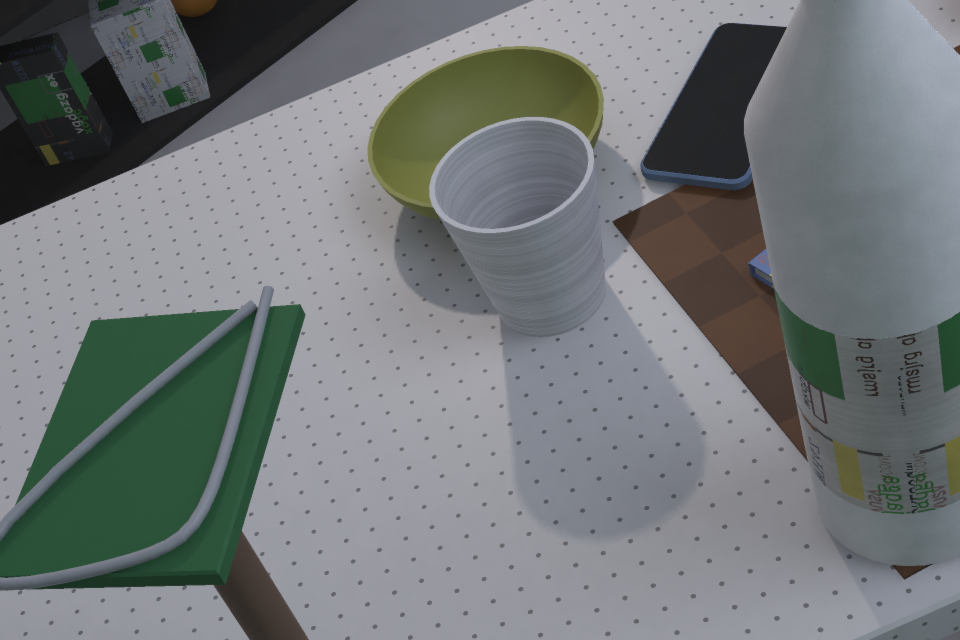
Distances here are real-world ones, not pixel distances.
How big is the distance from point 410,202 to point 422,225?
0.048 meters

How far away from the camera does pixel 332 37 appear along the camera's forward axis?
2256mm

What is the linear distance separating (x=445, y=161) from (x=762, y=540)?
265 mm

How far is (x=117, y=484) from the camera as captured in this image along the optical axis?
0.571 meters

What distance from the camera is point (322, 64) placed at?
2.218 m

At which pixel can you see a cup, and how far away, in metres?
[519, 187], 0.909 metres

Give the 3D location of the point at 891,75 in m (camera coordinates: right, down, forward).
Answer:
(0.142, -0.085, 0.565)

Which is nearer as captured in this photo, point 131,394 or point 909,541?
point 131,394

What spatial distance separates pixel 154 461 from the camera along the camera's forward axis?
1.882 feet

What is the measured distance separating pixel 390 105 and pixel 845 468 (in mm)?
425

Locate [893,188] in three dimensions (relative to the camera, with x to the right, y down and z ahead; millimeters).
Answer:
(146, -46, 576)

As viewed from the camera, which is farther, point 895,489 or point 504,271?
point 504,271

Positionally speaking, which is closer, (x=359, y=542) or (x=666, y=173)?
(x=359, y=542)

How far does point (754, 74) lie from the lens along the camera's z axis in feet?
3.251

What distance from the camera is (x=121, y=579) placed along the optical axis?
0.543m

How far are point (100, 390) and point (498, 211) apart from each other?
353 millimetres

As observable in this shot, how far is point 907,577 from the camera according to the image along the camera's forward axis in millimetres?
737

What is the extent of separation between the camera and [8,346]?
101.6 centimetres
